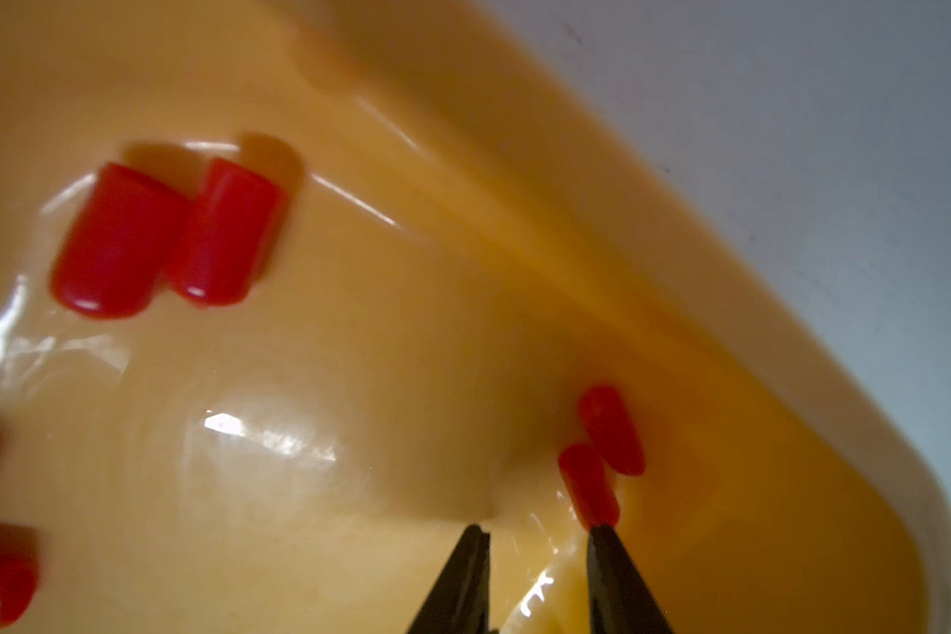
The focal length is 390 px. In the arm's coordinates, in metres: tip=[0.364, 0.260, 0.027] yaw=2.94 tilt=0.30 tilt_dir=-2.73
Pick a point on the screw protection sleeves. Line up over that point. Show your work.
Screw protection sleeves: pixel (588, 484)
Going straight down, the gripper lands at: (528, 517)
Gap right in the picture ≈ 0.015 m
Gap up in the picture ≈ 0.010 m
Picture right, in the arm's axes = (cos(yaw), sin(yaw)) = (cos(2.94), sin(2.94)) = (-0.980, 0.200)
Picture up, in the arm's axes = (-sin(yaw), cos(yaw)) = (-0.200, -0.980)
Move = gap right · picture right + gap up · picture up = 0.015 · (-0.980, 0.200) + 0.010 · (-0.200, -0.980) = (-0.017, -0.007) m
New position = tip + move = (0.364, 0.260) + (-0.017, -0.007) = (0.347, 0.253) m
Distance to move = √((-0.017)² + (-0.007)²) = 0.018 m
Lined up already (within 0.02 m)? 0.018 < 0.02, so yes
